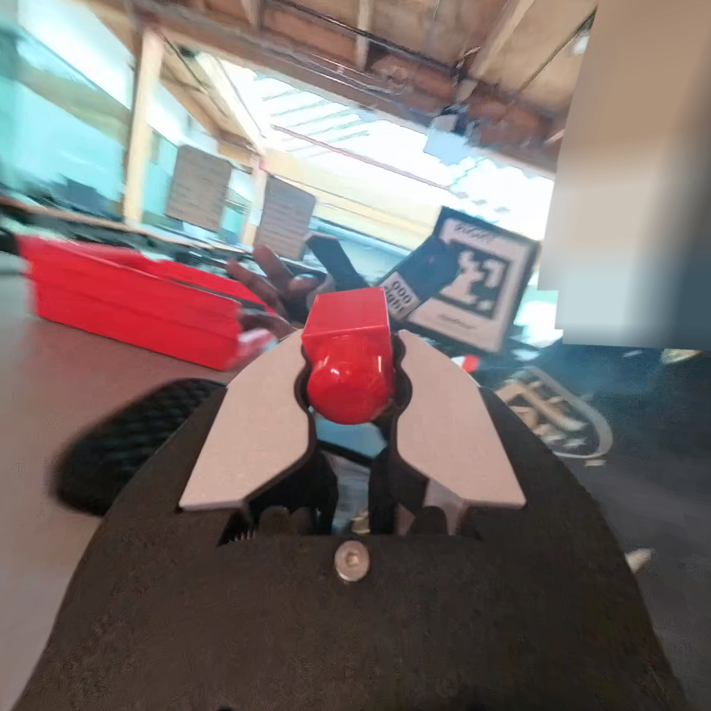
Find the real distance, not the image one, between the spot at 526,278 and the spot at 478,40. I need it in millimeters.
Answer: Close to 3819 mm.
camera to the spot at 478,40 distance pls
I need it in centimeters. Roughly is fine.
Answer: I'd say 295 cm.
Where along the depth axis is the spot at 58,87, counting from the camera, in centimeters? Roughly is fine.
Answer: Close to 396 cm.
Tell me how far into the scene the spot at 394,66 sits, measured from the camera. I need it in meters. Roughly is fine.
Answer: Approximately 3.46 m.
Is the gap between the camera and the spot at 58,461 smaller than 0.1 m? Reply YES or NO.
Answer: NO
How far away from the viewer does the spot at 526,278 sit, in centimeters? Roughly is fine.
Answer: About 66 cm from the camera.
